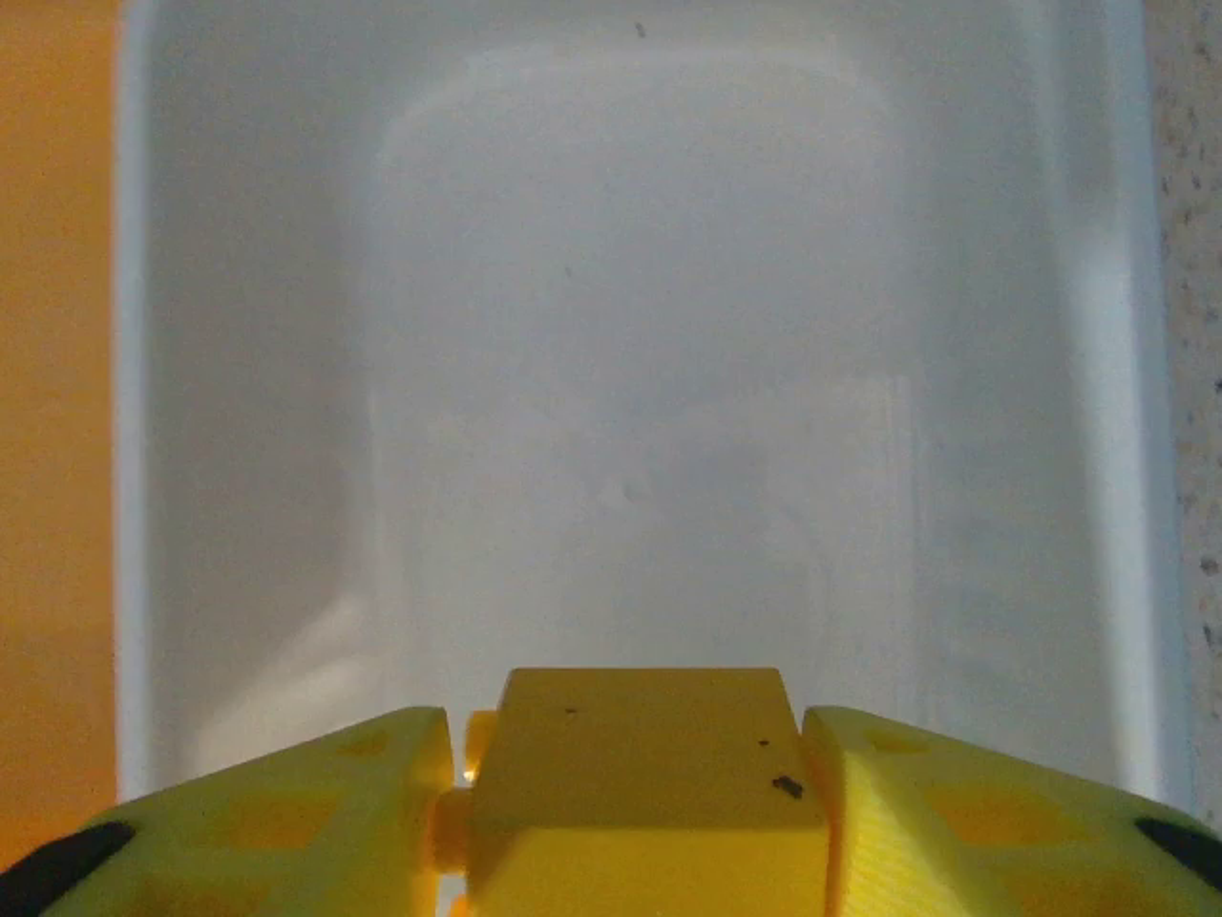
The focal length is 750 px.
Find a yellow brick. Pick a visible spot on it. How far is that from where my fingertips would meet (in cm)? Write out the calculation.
Where the fingertips would meet: pixel (625, 743), depth ~ 9.3 cm
Yellow brick: pixel (636, 774), depth ~ 7.9 cm
Ahead = object depth - fingertip depth = 7.9 - 9.3 = -1.4 cm
Right of the fingertips ~ 0.1 cm
Down from the fingertips ~ -0.2 cm
Distance = sqrt(ahead**2 + right**2 + down**2) = sqrt((-1.4)**2 + 0.1**2 + (-0.2)**2) = 1.4 cm
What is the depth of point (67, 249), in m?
0.199
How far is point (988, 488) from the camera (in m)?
0.169
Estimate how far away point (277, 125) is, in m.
0.150
